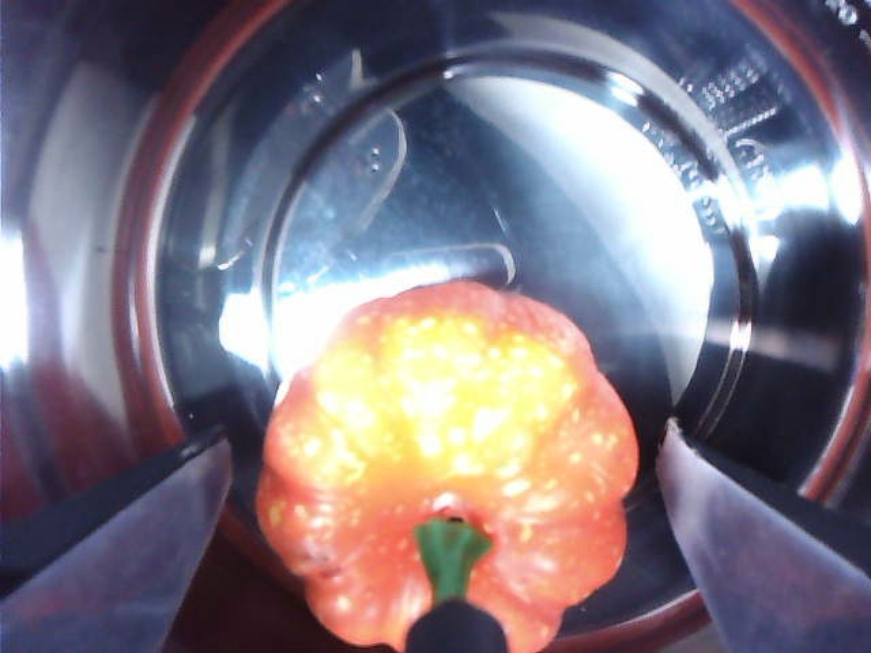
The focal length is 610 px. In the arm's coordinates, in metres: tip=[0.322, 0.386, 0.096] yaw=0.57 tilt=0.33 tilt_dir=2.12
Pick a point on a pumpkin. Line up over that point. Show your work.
Pumpkin: pixel (449, 468)
Where the gripper would land: (445, 443)
Error right in the image ≈ 0.001 m
Error up in the image ≈ 0.003 m
Image right, in the arm's axes = (cos(yaw), sin(yaw)) = (cos(0.57), sin(0.57)) = (0.842, 0.540)
Image up, in the arm's axes = (-sin(yaw), cos(yaw)) = (-0.540, 0.842)
Move = error right * image right + error up * image up = 0.001 * (0.842, 0.540) + 0.003 * (-0.540, 0.842) = (-0.001, 0.003) m
New position = tip + move = (0.322, 0.386) + (-0.001, 0.003) = (0.321, 0.389) m
Length of the move = sqrt((-0.001)^2 + 0.003^2) = 0.003 m
Lined up before the move (within 0.02 m)? 0.003 < 0.02, so yes
